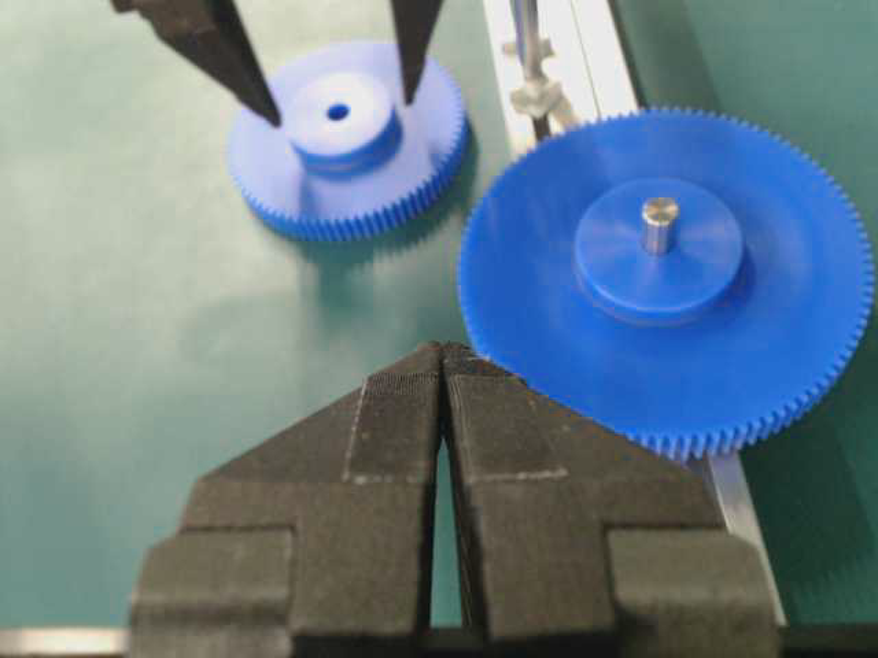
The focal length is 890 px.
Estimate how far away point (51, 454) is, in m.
0.392
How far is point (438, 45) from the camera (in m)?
0.474
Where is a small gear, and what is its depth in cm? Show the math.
Location: (358, 161)
Opposite edges: (239, 185), (460, 97)
Size in pixels = √((460 - 239)² + (185 - 97)²) = 238 px
True size ≈ 11.6 cm
Depth = focal length · true size / size in pixels = 890 · 11.6 / 238 = 43.4 cm
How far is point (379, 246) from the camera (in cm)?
41.7
